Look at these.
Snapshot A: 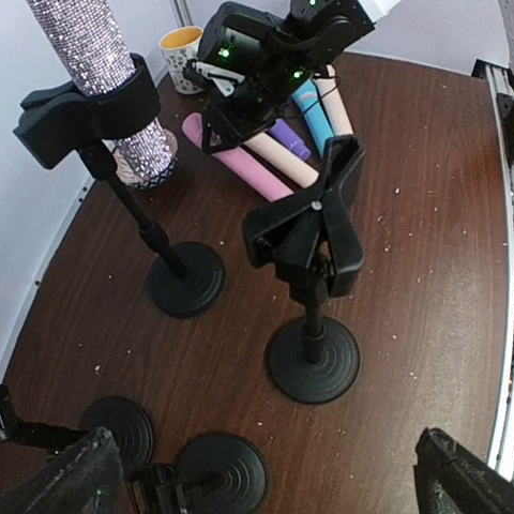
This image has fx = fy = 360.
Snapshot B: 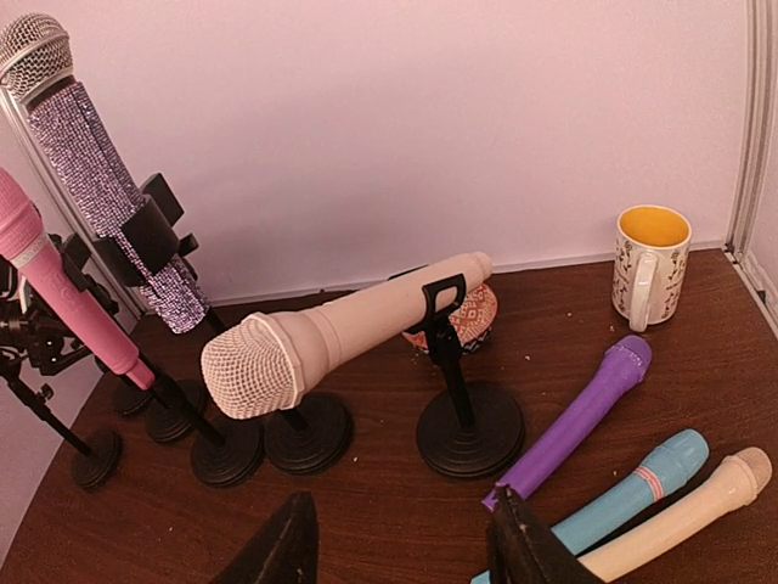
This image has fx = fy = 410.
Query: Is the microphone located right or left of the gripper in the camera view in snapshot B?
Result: left
